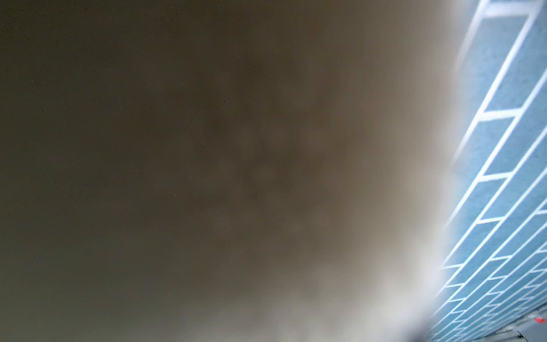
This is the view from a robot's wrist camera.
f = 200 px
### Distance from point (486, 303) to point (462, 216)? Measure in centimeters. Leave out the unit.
38.3

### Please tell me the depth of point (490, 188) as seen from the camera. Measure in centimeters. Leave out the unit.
22.7

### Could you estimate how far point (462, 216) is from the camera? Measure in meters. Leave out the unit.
0.245

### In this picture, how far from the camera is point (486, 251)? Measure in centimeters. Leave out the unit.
30.4

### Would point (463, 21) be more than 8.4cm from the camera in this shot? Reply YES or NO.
YES

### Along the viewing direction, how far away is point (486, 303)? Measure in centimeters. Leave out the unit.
43.8

